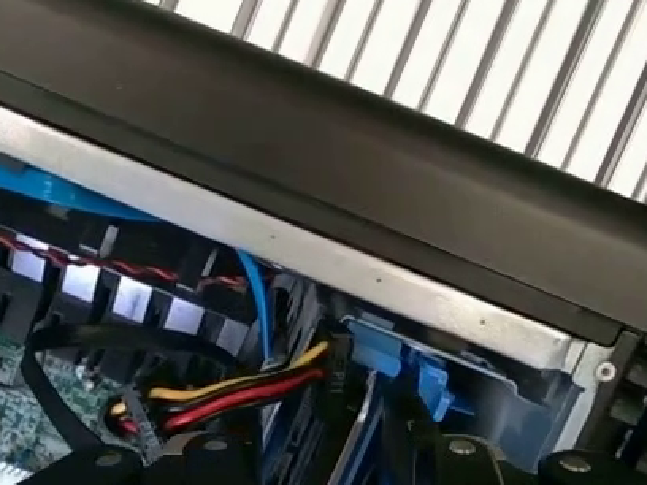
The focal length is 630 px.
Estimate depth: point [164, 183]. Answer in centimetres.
15.2 centimetres.
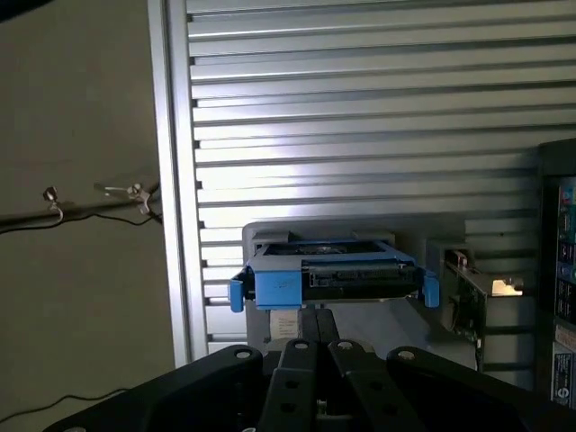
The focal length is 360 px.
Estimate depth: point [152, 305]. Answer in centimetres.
126.7 centimetres.
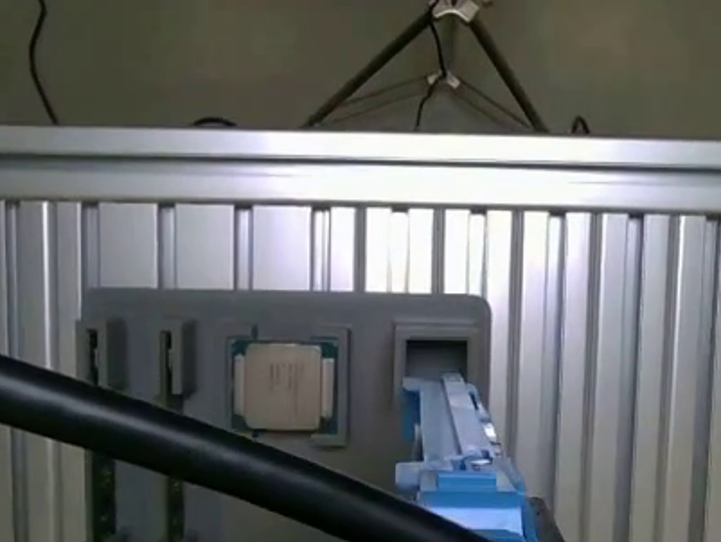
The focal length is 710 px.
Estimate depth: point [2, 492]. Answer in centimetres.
37.5 centimetres.
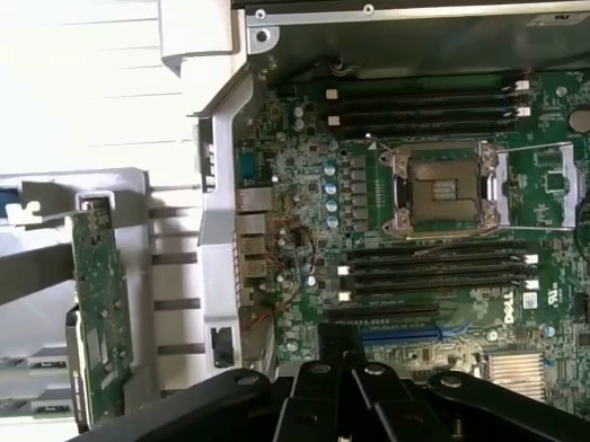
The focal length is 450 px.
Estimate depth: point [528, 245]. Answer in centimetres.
36.2 centimetres.
